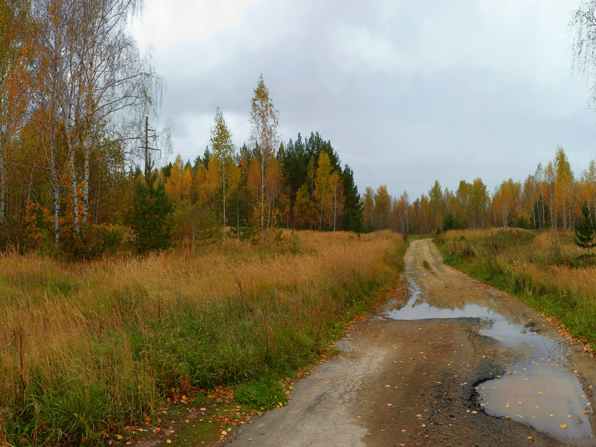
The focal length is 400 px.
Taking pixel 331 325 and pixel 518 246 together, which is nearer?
pixel 331 325

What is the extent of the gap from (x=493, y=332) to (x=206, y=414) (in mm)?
6441

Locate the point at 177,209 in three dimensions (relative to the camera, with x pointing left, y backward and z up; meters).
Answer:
(5.83, -19.84, 0.69)

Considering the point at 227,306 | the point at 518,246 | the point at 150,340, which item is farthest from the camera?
the point at 518,246

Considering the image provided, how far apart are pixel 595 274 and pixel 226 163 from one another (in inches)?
936

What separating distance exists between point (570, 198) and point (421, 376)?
4613 cm

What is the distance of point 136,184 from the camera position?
60.5ft

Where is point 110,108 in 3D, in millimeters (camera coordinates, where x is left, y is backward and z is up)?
(7029, -15396, 4332)

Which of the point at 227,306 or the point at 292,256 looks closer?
the point at 227,306

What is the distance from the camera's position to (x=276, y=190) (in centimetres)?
2984

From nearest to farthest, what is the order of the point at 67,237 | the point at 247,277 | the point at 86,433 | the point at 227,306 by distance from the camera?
the point at 86,433 < the point at 227,306 < the point at 247,277 < the point at 67,237

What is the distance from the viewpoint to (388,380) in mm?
5868

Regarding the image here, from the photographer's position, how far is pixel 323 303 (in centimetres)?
913

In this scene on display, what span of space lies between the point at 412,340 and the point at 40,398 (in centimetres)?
628

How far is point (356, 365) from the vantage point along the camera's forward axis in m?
6.63

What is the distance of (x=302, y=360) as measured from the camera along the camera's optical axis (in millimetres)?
6559

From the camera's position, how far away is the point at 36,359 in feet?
14.7

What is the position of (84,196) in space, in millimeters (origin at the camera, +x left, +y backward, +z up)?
(7579, -14604, 943)

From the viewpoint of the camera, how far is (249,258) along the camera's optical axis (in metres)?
14.8

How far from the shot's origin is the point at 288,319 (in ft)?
24.5

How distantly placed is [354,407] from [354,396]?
33 cm

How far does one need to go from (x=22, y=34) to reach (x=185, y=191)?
137 feet
